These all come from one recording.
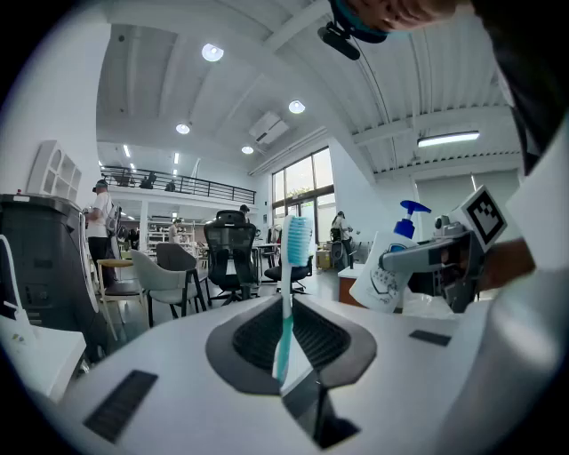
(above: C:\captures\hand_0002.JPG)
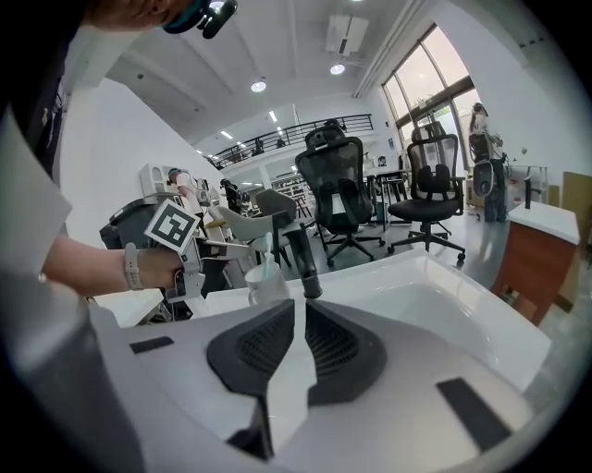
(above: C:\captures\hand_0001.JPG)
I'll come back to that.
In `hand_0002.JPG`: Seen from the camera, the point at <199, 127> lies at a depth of 4.24 meters.
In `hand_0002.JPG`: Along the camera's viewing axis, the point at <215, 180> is 5.72 meters out.
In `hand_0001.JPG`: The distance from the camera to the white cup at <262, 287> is 0.26 meters.
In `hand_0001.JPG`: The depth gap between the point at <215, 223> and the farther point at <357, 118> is 3.35 meters.
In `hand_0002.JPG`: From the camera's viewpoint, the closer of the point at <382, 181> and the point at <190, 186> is the point at <382, 181>.
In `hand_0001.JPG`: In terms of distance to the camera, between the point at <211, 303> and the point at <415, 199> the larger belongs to the point at <415, 199>.
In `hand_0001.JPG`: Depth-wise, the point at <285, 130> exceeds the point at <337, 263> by 3.76 meters.
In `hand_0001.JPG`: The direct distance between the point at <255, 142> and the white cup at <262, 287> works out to 6.60 meters.
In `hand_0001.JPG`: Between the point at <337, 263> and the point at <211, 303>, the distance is 1.10 meters.
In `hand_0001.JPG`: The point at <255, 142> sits 5.18 meters from the camera.
